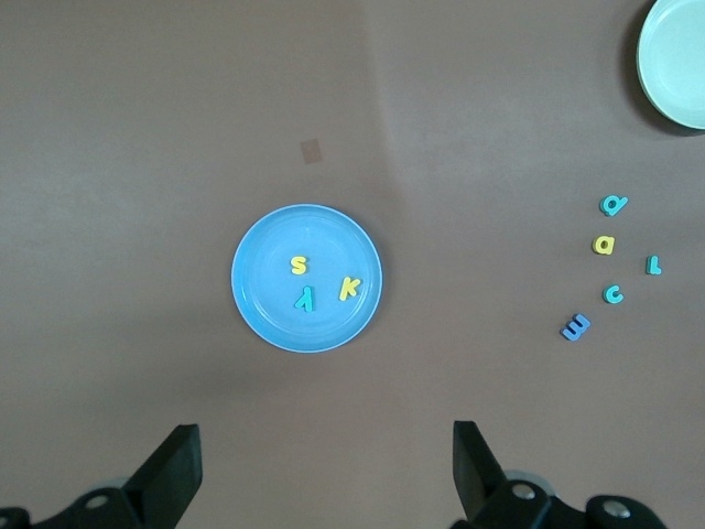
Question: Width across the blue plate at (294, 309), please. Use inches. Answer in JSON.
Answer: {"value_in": 7.8}

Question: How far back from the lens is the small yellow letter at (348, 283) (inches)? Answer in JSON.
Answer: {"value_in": 22.8}

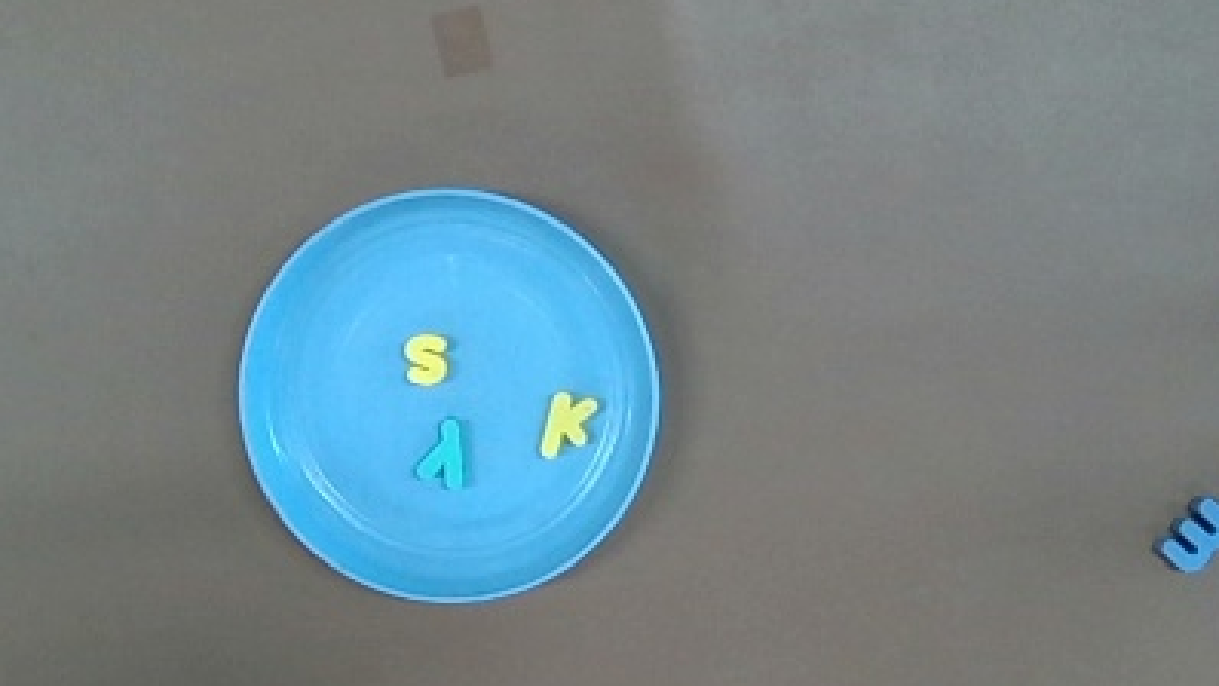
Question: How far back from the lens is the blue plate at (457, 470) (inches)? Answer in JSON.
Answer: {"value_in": 22.9}

